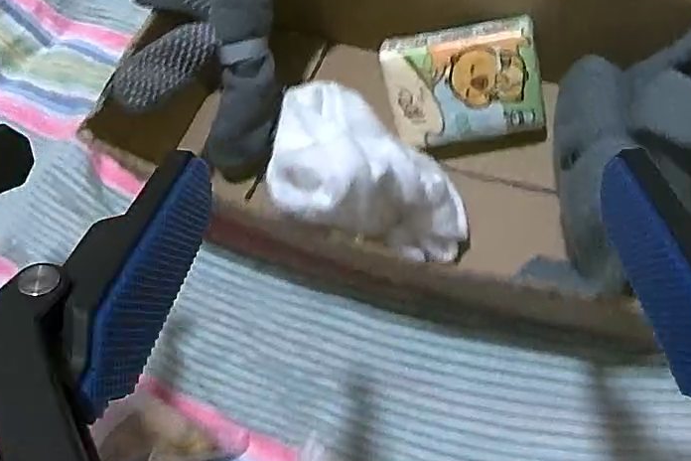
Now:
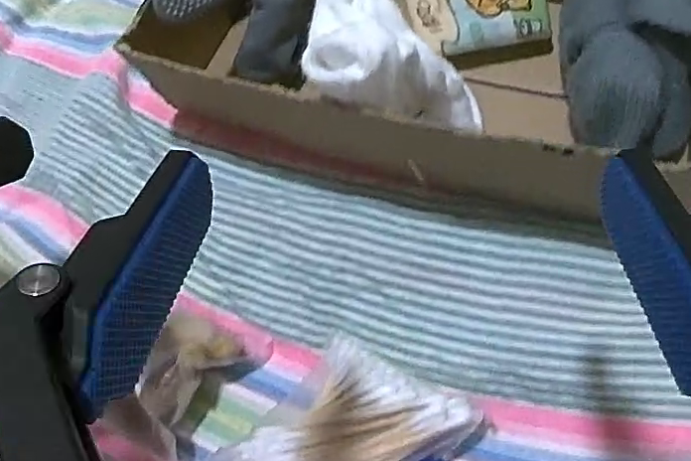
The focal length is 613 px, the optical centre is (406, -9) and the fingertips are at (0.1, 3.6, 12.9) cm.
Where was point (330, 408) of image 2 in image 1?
out of view
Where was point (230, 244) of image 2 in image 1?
[203, 338]
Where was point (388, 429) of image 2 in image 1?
out of view
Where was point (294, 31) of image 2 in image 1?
[266, 117]
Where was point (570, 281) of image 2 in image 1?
[552, 395]
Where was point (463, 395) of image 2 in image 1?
out of view
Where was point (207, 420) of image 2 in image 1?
out of view
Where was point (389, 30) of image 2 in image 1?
[361, 146]
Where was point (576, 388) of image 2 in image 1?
out of view
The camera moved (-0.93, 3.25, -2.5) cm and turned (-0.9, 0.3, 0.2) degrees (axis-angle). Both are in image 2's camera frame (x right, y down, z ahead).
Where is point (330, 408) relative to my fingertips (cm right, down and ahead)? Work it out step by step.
In image 1: out of view, so can't triangulate
Depth by eye ≈ 17.9 cm
Right of the camera ≈ -2.7 cm
Down from the camera ≈ 14.8 cm
Offset = (right, down, depth) - fingertips = (-2.7, 14.8, 17.9) - (0.1, 3.6, 12.9) = (-2.8, 11.2, 5.0) cm
Between the fingers? no
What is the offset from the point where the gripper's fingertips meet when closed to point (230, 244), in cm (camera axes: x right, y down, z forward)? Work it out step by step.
In image 1: (203, 338)
Lens distortion: too large to triangulate
Depth by eye ≈ 24.9 cm
Right of the camera ≈ -7.8 cm
Down from the camera ≈ 11.3 cm
Offset = (right, down, depth) - fingertips = (-7.8, 11.3, 24.9) - (0.1, 3.6, 12.9) = (-7.9, 7.7, 12.0) cm
Between the fingers? no
